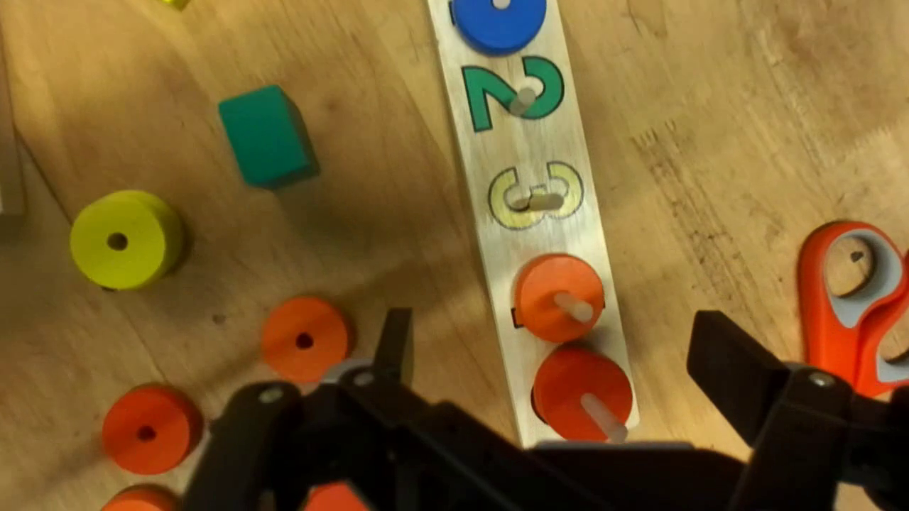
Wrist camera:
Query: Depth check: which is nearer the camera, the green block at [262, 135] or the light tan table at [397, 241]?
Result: The green block
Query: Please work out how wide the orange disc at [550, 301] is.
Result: Approx. 3.8 centimetres
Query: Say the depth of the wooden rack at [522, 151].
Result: Approx. 22.0 centimetres
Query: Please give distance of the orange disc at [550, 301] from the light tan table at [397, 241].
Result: Approx. 7.1 centimetres
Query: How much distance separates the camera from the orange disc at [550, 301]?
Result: Approx. 21.7 centimetres
